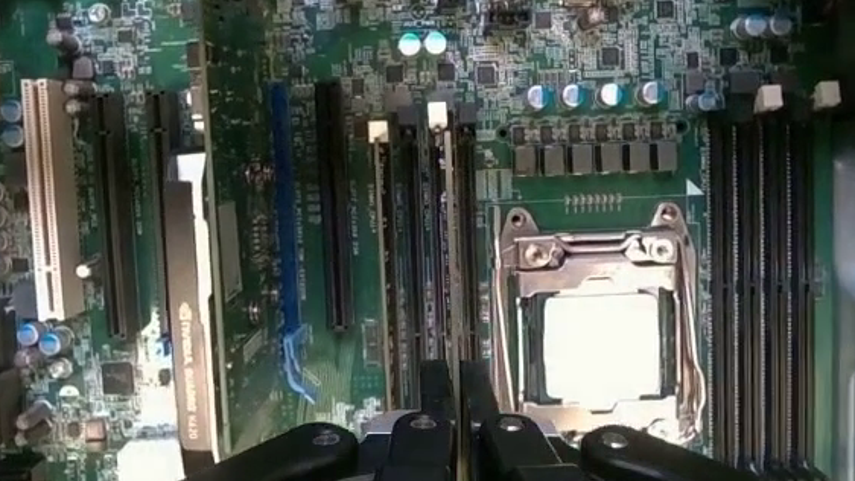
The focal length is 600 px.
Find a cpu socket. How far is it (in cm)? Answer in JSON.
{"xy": [594, 321], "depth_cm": 21.9}
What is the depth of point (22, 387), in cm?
22.6
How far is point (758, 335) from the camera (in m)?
0.22
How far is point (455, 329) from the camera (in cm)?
22.1
